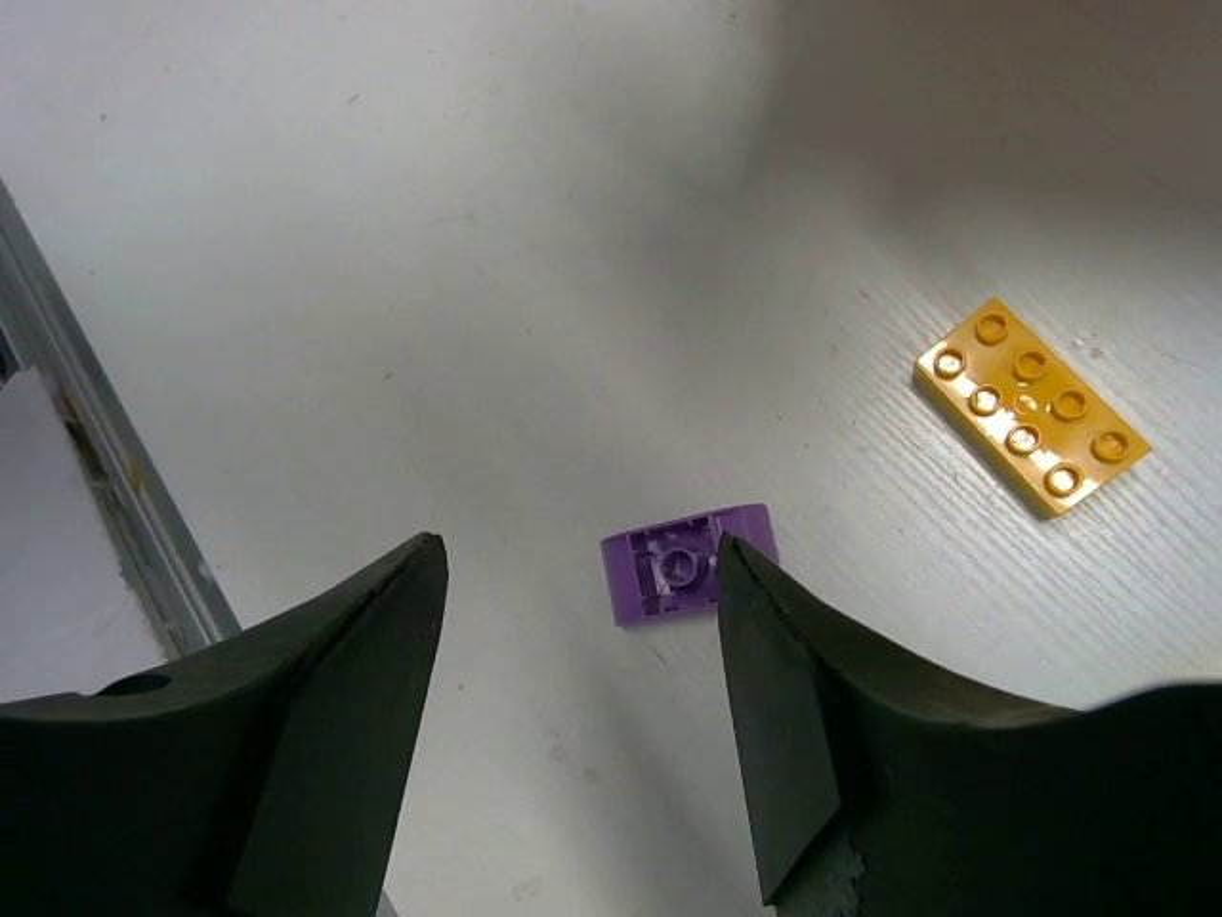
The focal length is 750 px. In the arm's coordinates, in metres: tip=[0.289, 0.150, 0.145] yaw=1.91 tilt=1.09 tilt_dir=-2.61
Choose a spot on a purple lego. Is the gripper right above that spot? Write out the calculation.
Purple lego: at (659, 568)
Going straight down, the gripper lands at: (704, 572)
Error right in the picture ~ -0.016 m
Error up in the picture ~ 0.002 m
Picture right, in the arm's axes = (cos(yaw), sin(yaw)) = (cos(1.91), sin(1.91)) = (-0.333, 0.943)
Picture up, in the arm's axes = (-sin(yaw), cos(yaw)) = (-0.943, -0.333)
Move = error right * picture right + error up * picture up = -0.016 * (-0.333, 0.943) + 0.002 * (-0.943, -0.333) = (0.003, -0.016) m
Goal = tip + move = (0.289, 0.150) + (0.003, -0.016) = (0.292, 0.134) m
Length of the move = sqrt(0.003**2 + (-0.016)**2) = 0.016 m
Lined up (within 0.02 m)? 0.016 < 0.02, so yes
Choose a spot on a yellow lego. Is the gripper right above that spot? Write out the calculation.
Yellow lego: at (999, 383)
Going straight down, the gripper lands at: (704, 572)
Error right in the picture ~ 0.093 m
Error up in the picture ~ 0.056 m
Picture right, in the arm's axes = (cos(yaw), sin(yaw)) = (cos(1.91), sin(1.91)) = (-0.333, 0.943)
Picture up, in the arm's axes = (-sin(yaw), cos(yaw)) = (-0.943, -0.333)
Move = error right * picture right + error up * picture up = 0.093 * (-0.333, 0.943) + 0.056 * (-0.943, -0.333) = (-0.084, 0.069) m
Goal = tip + move = (0.289, 0.150) + (-0.084, 0.069) = (0.205, 0.219) m
Length of the move = sqrt((-0.084)**2 + 0.069**2) = 0.109 m
Lined up (within 0.02 m)? 0.109 >= 0.02, so no
